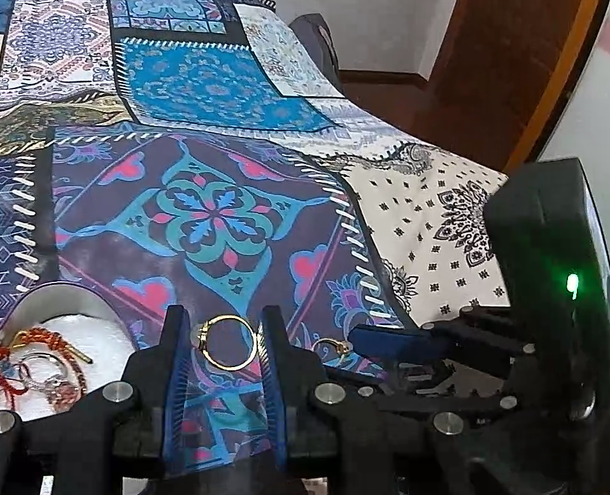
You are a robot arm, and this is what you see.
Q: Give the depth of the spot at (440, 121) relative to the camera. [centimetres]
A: 198.9cm.
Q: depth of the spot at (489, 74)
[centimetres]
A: 167.1cm.
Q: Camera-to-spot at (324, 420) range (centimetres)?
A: 7.8cm.
